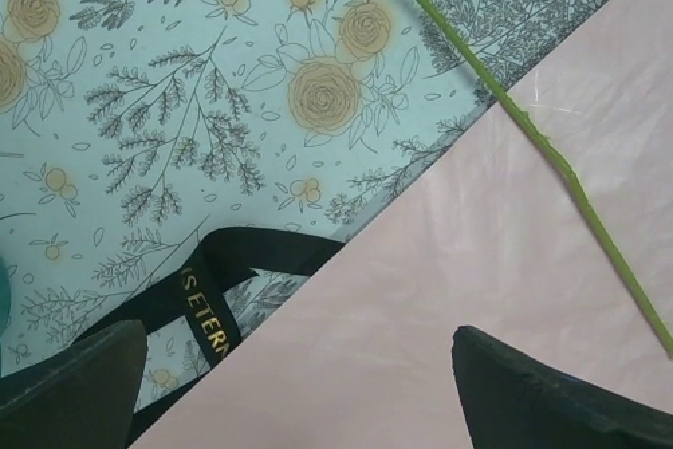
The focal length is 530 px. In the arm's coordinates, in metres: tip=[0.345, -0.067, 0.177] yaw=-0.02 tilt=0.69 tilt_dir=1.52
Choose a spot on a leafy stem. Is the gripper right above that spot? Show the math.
Leafy stem: at (555, 158)
Going straight down, the gripper lands at: (295, 250)
Offset right in the image: about 0.142 m
Offset up in the image: about 0.052 m
Image right, in the arm's axes = (cos(yaw), sin(yaw)) = (cos(-0.02), sin(-0.02)) = (1.000, -0.020)
Image up, in the arm's axes = (-sin(yaw), cos(yaw)) = (0.020, 1.000)
Move = offset right * image right + offset up * image up = 0.142 * (1.000, -0.020) + 0.052 * (0.020, 1.000) = (0.143, 0.049) m
New position = tip + move = (0.345, -0.067) + (0.143, 0.049) = (0.488, -0.018) m
Length of the move = sqrt(0.143^2 + 0.049^2) = 0.151 m
Lined up (within 0.02 m)? 0.151 >= 0.02, so no
